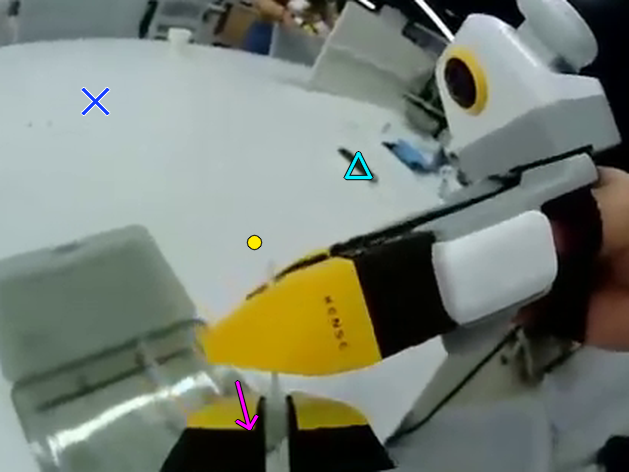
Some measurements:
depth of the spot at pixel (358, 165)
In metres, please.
0.707 m
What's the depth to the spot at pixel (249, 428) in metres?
0.080 m
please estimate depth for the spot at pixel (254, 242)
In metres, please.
0.384 m
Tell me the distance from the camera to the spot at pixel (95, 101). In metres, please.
0.434 m
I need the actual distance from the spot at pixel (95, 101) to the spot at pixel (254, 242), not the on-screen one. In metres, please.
0.411 m
